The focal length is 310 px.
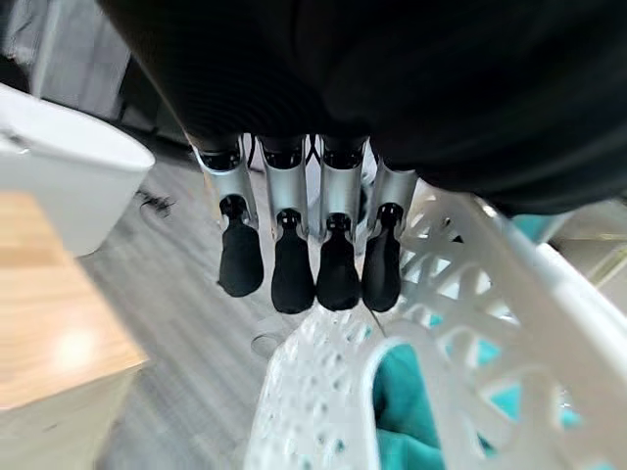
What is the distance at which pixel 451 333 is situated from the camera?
0.102 metres

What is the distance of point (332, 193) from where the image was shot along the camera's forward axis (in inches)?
4.14

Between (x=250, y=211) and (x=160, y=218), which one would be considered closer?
(x=250, y=211)

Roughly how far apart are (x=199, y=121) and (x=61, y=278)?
0.459 metres

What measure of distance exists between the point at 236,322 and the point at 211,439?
0.359 metres

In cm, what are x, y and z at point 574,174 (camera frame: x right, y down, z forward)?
(5.1, -1.6, 6.2)

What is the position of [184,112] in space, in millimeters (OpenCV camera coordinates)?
(-31, -32, 70)

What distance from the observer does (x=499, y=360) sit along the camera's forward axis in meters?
0.086

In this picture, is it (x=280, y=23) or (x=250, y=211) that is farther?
(x=250, y=211)

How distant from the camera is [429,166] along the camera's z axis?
7.3 centimetres

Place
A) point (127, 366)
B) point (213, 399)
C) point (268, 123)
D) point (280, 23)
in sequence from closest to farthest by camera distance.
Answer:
point (280, 23) < point (268, 123) < point (127, 366) < point (213, 399)

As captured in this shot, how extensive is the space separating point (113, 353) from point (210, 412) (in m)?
0.467

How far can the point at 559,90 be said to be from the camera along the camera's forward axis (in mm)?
52

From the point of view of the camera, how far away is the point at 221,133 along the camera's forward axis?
0.250 ft

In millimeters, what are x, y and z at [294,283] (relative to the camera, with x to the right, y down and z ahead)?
(-10, 11, 112)

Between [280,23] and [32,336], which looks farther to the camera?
[32,336]

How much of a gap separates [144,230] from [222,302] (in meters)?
0.393

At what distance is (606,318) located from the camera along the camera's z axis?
75 millimetres

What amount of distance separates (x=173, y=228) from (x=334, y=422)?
119.3 centimetres

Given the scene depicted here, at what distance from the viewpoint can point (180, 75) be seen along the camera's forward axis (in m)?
0.060

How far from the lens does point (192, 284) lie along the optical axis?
102.7cm

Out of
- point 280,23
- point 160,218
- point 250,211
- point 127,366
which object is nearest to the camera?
point 280,23

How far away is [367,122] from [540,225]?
7.3 cm
